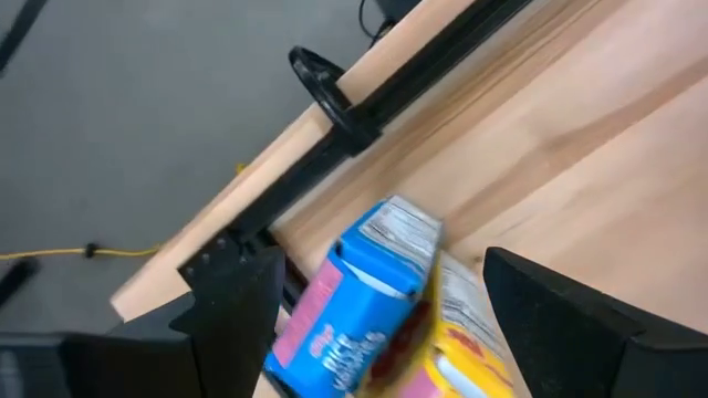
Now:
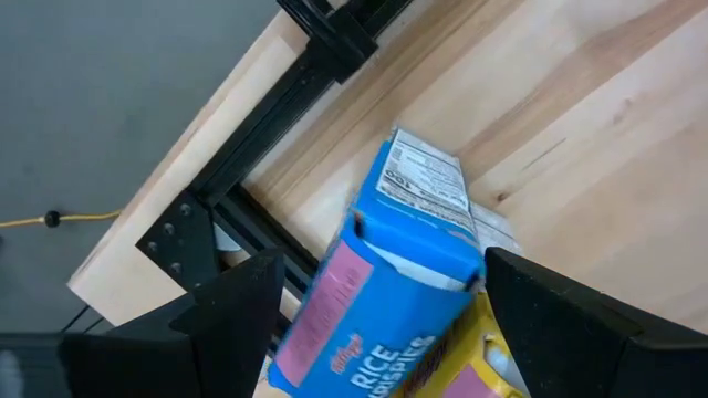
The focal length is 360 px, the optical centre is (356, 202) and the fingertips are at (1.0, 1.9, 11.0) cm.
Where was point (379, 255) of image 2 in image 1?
[349, 268]
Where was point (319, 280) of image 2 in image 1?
[308, 288]
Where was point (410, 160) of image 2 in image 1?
[396, 217]
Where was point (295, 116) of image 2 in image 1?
[316, 180]
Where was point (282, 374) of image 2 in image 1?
[276, 359]
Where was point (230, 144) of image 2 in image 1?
[264, 196]
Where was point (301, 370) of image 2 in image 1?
[290, 354]
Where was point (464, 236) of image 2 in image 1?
[413, 266]
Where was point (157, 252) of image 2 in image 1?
[193, 277]
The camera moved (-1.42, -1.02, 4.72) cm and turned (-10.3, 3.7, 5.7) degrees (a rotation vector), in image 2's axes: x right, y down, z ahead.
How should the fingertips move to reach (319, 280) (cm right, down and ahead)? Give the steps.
In image 1: (308, 288)
Lens distortion: small
With the camera's turn undone = (308, 288) rotated by (10.3, -3.7, -5.7) degrees = (291, 228)
Parallax in y = 228 - 280 = -52 px
Pixels from centre = 228 - 202 = 26 px
Depth = (focal length * move down - pixels from centre * move ahead) / parallax = (360 * (-1.02) - 26 * 4.72) / (-52) = (-367.2 - 122.72) / (-52) = -489.92 / (-52) = 9.4 cm
Right of the camera = (x - centre x) * depth / focal length = (319 - 356) * 9.4 / 360 = -1.0 cm
Down from the camera = (y - centre y) * depth / focal length = (280 - 202) * 9.4 / 360 = 2.0 cm
Offset = (right, down, depth) - fingertips = (-1.0, 2.0, 9.4) - (1.0, 1.9, 11.0) = (-2.0, 0.1, -1.6) cm
Is that point where the fingertips would close? yes
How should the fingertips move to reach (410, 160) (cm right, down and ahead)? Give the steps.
In image 1: (396, 217)
Lens distortion: small
With the camera's turn undone = (396, 217) rotated by (10.3, -3.7, -5.7) degrees = (371, 149)
Parallax in x = 371 - 410 = -39 px
Pixels from centre = 371 - 356 = 15 px
Depth = (focal length * move right - pixels from centre * move ahead) / parallax = (360 * (-1.42) - 15 * 4.72) / (-39) = (-511.2 - 70.8) / (-39) = -582 / (-39) = 14.9 cm
Right of the camera = (x - centre x) * depth / focal length = (410 - 356) * 14.9 / 360 = 2.2 cm
Down from the camera = (y - centre y) * depth / focal length = (160 - 202) * 14.9 / 360 = -1.7 cm
Offset = (right, down, depth) - fingertips = (2.2, -1.7, 14.9) - (1.0, 1.9, 11.0) = (1.2, -3.6, 3.9) cm
Is that point where the fingertips would close? no
